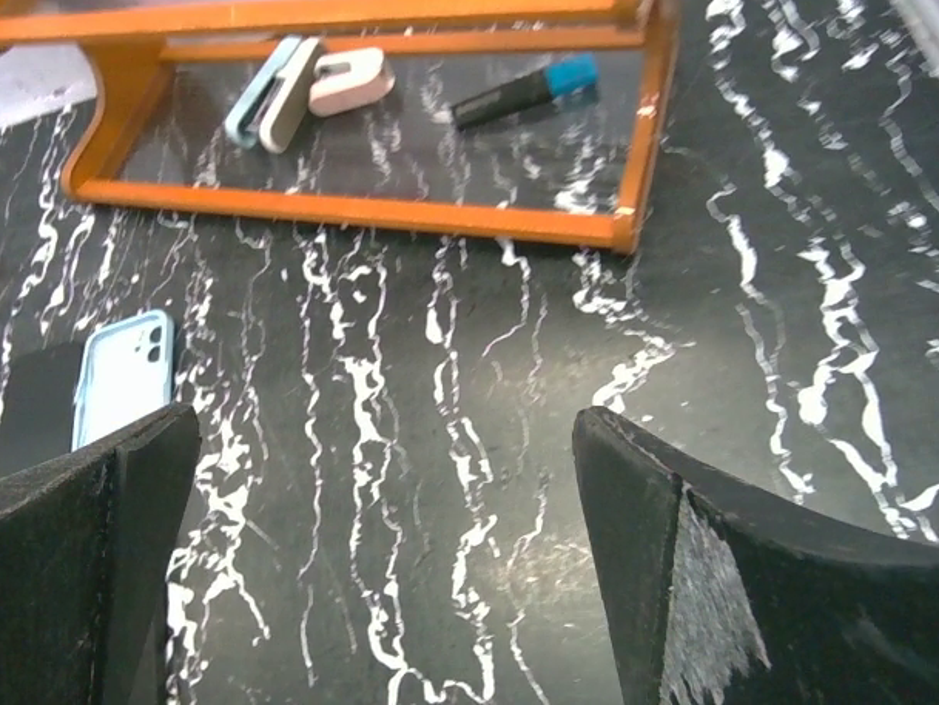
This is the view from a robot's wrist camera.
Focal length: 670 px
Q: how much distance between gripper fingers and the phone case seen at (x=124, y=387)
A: The phone case seen at (x=124, y=387) is 41cm away.
